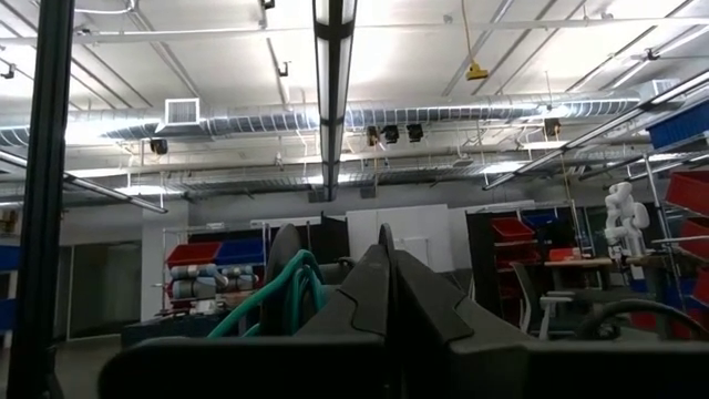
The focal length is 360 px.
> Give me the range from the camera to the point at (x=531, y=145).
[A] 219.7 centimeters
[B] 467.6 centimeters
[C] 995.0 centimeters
B
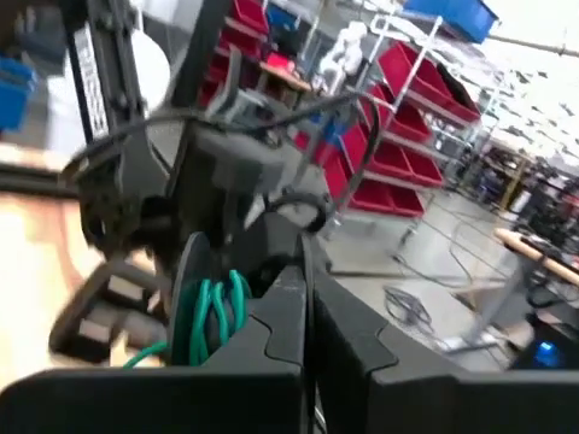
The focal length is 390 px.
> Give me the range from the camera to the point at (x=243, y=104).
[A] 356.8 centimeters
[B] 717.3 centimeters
A
